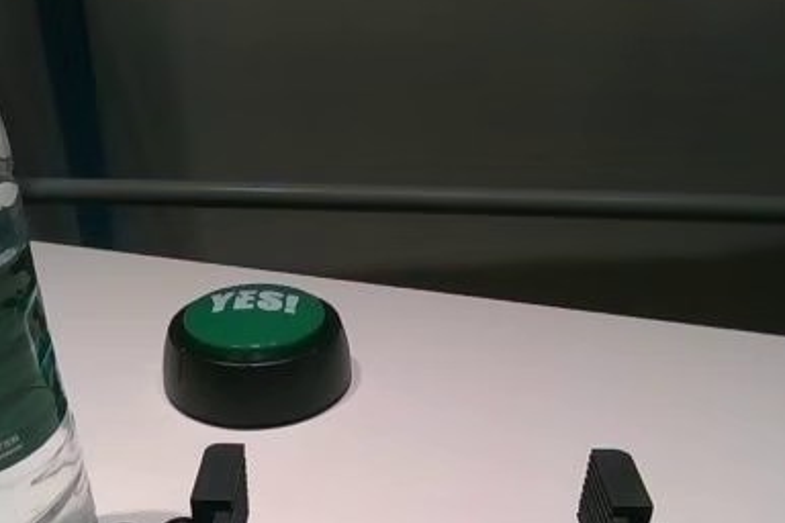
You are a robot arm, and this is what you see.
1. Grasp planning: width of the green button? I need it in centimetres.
About 8.3 centimetres.
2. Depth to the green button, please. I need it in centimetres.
About 34.0 centimetres.
